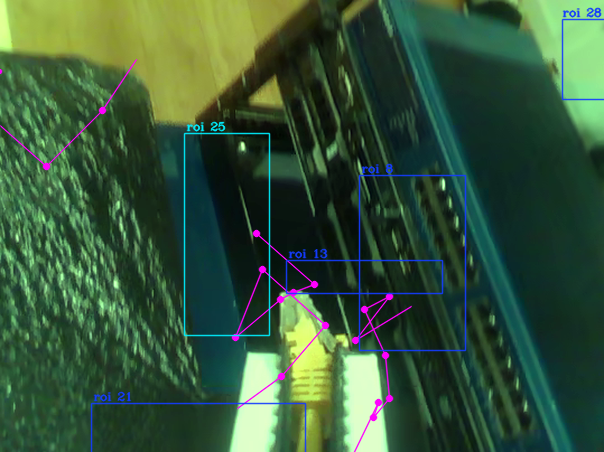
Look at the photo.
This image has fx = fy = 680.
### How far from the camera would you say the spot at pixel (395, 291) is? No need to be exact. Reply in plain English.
I'd estimate 0.49 m.

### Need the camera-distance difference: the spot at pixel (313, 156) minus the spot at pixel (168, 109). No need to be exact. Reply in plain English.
My estimate is -1.20 m.

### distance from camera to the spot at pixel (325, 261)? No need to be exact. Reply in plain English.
Depth: 0.56 m.

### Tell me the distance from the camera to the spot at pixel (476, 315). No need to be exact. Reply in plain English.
Roughly 0.46 m.

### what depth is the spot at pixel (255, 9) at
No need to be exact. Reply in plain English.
It's 2.12 m away.

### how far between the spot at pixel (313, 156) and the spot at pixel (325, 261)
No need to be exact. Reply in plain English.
It comes to 0.09 m.

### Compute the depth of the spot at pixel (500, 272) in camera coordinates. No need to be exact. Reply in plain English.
About 0.45 m.

